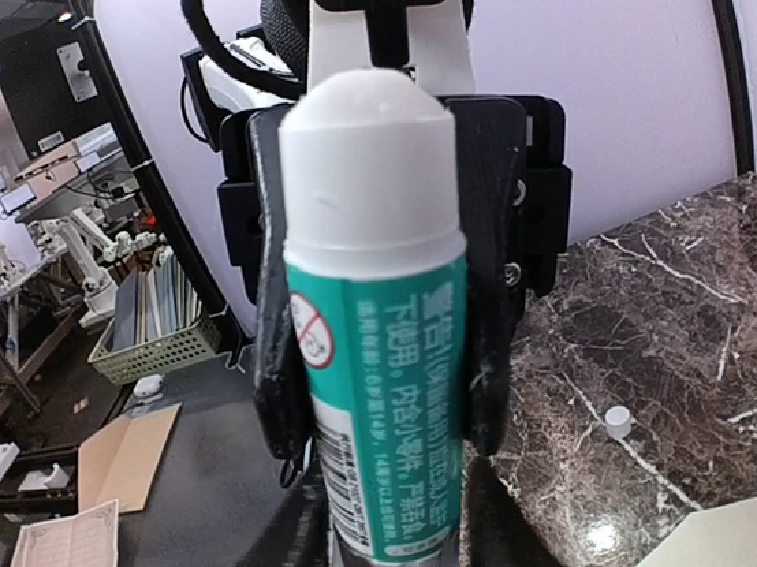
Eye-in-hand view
Would moving the gripper leftward in the image take it from the envelope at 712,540 toward the white domed cap at 369,142? Answer: Yes
An arm moving in from the image's right side grabs the first object it reaches horizontally. Which is it, the envelope or the white domed cap at 369,142? Answer: The envelope
If a spotlight crossed the photo starting at the right edge, would it light the green basket at 193,344 after or before lighting the centre? Answer: After
Pulled directly away from the camera, would the white domed cap at 369,142 lead the way ahead of the envelope? Answer: No
At a constant speed, which of the envelope or the white domed cap at 369,142 would the camera reach sooner if heading straight for it? Answer: The white domed cap
If a scanner read this picture from top to bottom, which of the white domed cap at 369,142 or the envelope would get scanned last? Answer: The envelope
